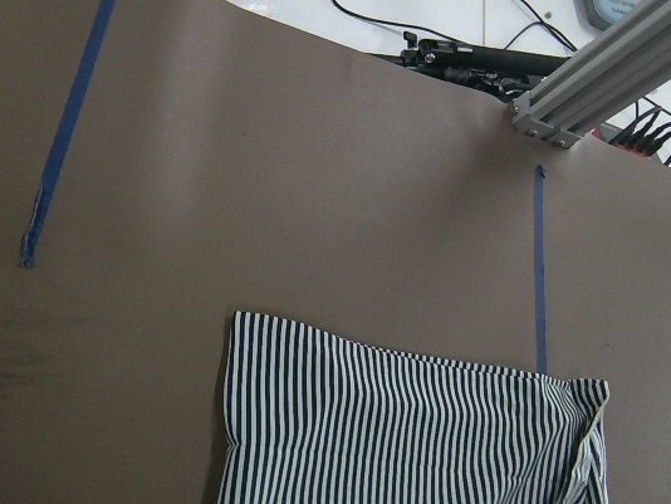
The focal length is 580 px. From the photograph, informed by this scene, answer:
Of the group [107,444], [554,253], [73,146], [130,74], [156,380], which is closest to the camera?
[107,444]

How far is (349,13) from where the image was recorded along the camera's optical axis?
2.213 ft

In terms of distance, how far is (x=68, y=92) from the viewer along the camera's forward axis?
0.41 meters

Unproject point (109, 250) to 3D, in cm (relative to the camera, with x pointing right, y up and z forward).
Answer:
(-14.9, 0.1, 38.3)

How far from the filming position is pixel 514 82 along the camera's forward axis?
26.98 inches

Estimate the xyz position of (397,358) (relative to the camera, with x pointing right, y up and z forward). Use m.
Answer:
(0.047, -0.080, 0.441)

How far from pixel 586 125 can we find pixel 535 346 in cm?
20.8

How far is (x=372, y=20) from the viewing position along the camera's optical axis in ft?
2.25

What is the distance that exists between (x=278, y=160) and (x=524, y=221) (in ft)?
0.76

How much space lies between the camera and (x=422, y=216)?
1.610 ft

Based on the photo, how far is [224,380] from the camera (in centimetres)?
38.6

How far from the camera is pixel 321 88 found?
49.1cm

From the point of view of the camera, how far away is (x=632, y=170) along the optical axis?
2.009 ft

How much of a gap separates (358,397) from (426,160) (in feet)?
0.71

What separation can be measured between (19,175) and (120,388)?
154 mm

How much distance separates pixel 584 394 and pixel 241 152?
0.34m

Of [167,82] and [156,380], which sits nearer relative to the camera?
[156,380]

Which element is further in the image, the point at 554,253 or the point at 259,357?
the point at 554,253

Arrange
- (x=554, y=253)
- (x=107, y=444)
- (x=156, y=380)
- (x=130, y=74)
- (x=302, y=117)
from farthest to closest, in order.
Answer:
1. (x=554, y=253)
2. (x=302, y=117)
3. (x=130, y=74)
4. (x=156, y=380)
5. (x=107, y=444)

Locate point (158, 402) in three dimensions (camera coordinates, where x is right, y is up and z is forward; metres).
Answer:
(-0.111, -0.095, 0.366)

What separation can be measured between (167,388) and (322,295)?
0.420ft

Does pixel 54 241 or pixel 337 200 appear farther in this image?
pixel 337 200

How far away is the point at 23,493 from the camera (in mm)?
323
